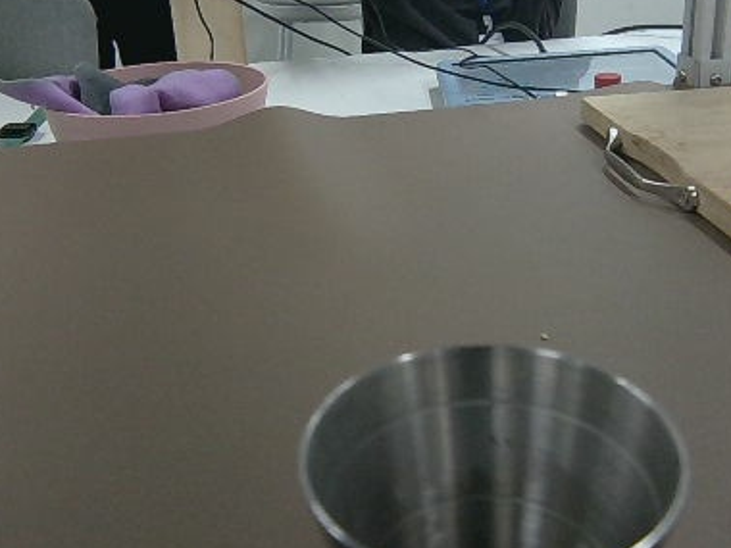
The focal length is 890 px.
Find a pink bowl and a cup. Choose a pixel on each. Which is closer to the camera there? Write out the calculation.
Pink bowl: pixel (252, 83), depth ≈ 82.7 cm
Cup: pixel (491, 487), depth ≈ 21.5 cm
Depths: 21.5 < 82.7
Answer: cup
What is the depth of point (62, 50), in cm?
126.9
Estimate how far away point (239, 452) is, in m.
0.30
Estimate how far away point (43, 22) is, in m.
1.26
